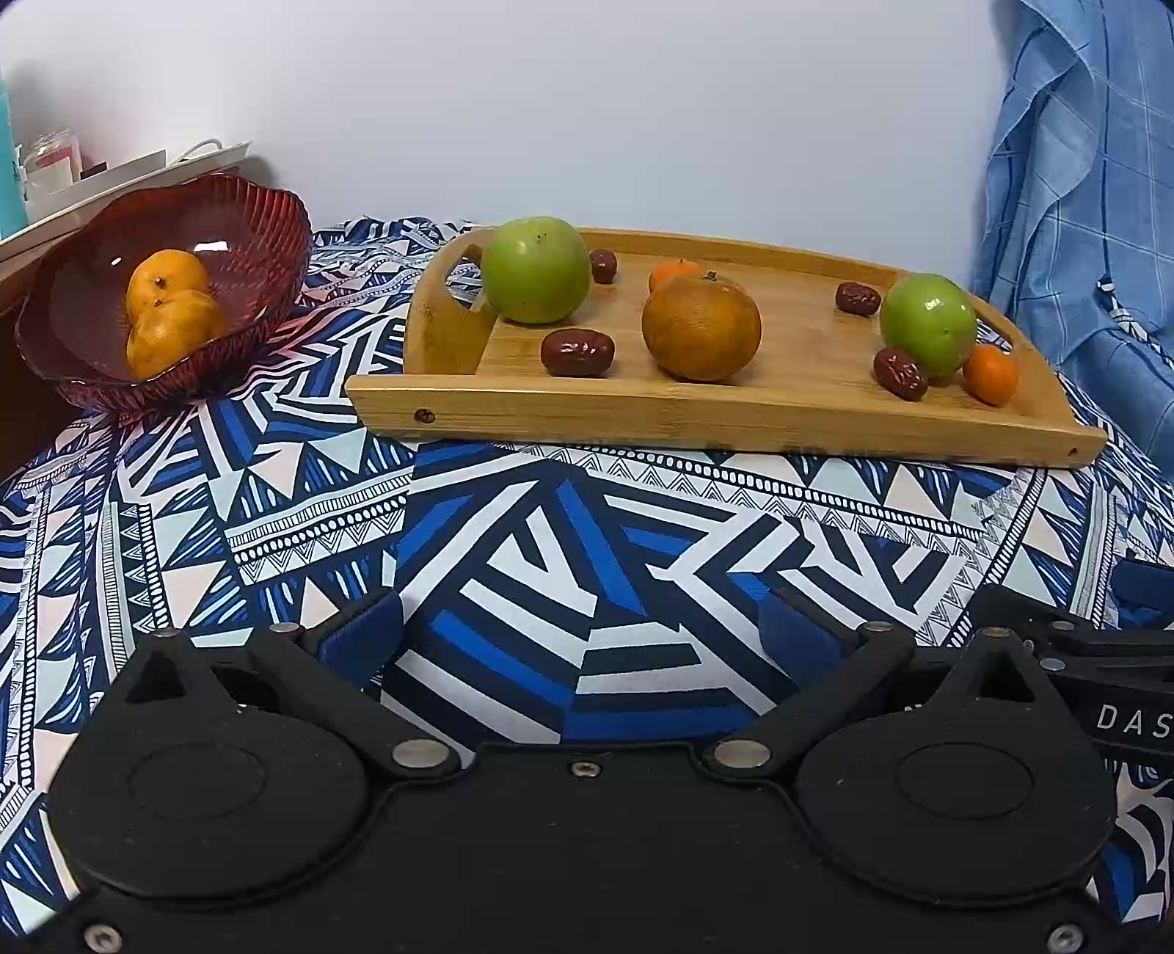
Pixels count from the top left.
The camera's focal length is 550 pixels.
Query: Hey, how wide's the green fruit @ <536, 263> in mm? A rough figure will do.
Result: 55 millimeters
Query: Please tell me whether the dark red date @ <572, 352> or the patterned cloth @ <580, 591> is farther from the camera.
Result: The dark red date
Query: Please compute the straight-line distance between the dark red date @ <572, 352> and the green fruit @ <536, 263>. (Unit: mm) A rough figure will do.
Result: 59 millimeters
